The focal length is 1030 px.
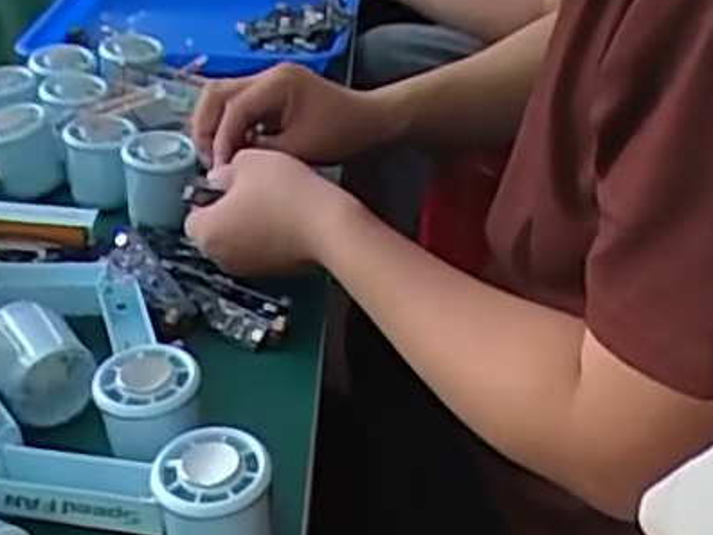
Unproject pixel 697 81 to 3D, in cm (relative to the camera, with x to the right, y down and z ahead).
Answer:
(12.7, -6.9, 39.1)

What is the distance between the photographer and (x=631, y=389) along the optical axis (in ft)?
1.524

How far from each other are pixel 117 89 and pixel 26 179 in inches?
4.53

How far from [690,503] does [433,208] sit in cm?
64.8

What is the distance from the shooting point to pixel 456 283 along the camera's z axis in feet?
1.922

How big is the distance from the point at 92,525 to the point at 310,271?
0.217 meters

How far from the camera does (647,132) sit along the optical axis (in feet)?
1.365

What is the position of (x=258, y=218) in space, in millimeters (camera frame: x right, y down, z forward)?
(-60, -30, 634)

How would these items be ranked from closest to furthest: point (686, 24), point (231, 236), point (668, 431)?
point (686, 24)
point (668, 431)
point (231, 236)

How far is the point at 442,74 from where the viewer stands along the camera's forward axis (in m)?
0.792

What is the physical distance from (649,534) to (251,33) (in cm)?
72.2

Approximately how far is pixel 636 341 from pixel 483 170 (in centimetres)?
56.9

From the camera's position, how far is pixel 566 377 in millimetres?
512

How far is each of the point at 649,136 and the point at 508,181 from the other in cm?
28.8

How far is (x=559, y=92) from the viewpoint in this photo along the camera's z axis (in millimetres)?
508

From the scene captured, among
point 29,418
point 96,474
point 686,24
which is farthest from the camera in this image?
point 29,418

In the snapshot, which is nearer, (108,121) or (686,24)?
(686,24)

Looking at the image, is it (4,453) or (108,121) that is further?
(108,121)

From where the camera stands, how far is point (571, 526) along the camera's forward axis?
0.626m

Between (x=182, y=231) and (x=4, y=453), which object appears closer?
(x=4, y=453)

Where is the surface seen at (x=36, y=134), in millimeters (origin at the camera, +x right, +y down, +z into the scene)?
(-246, -102, 788)

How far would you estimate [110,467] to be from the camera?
526mm

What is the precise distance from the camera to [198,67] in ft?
2.933
